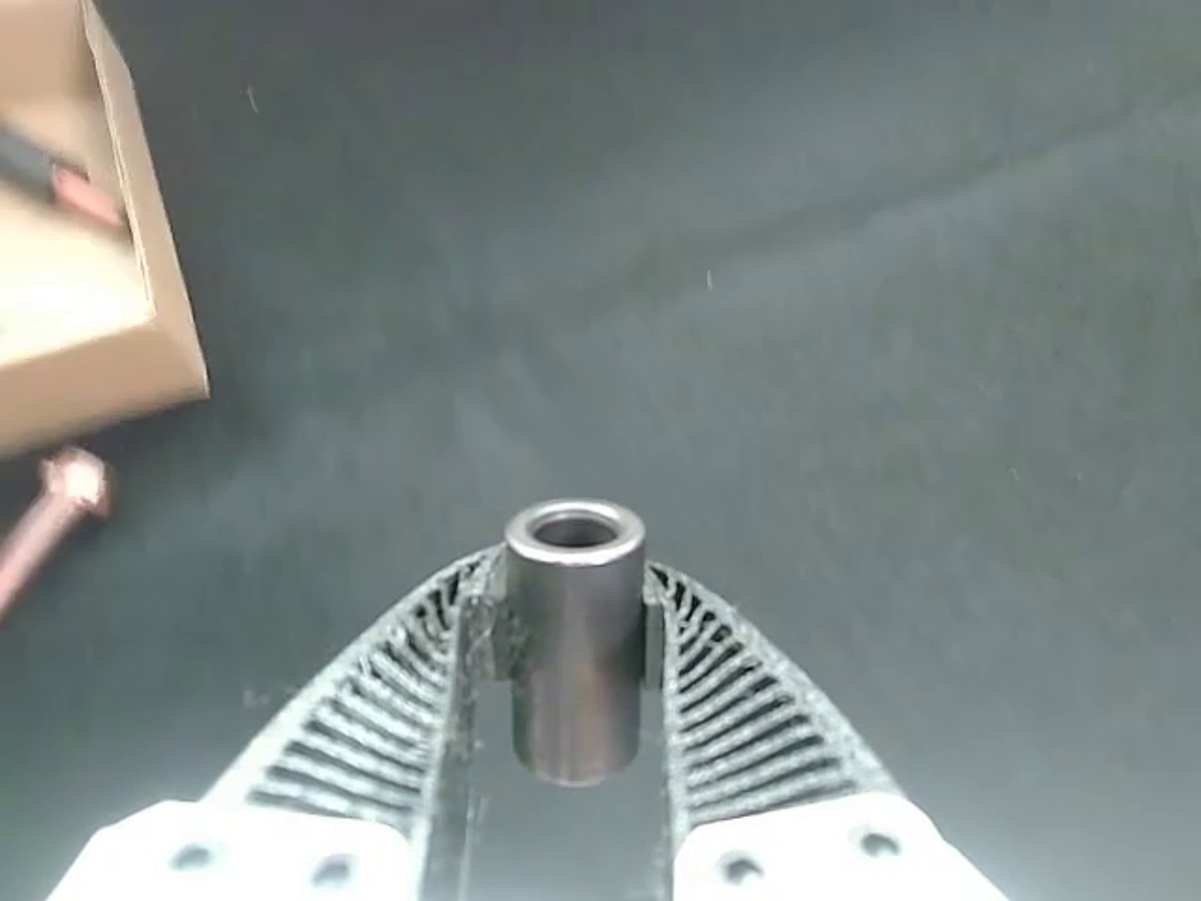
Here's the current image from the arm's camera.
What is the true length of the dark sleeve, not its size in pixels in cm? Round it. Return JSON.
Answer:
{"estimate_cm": 4}
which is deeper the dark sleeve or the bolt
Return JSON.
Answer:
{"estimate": "bolt"}
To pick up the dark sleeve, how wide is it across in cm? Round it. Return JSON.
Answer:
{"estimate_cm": 2}
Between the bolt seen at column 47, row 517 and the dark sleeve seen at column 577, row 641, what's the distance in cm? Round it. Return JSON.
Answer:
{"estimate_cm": 21}
